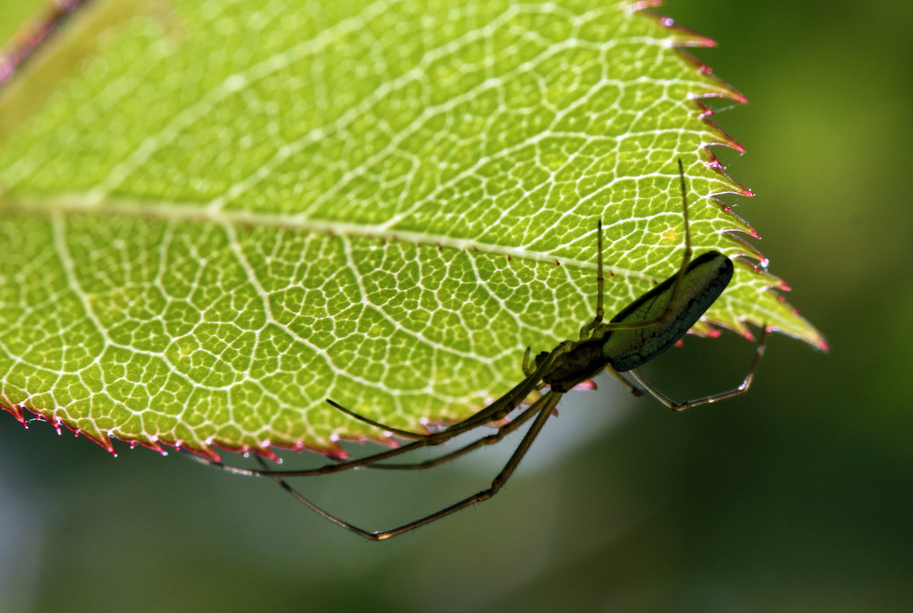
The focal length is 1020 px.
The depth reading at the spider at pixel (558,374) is 46 mm.
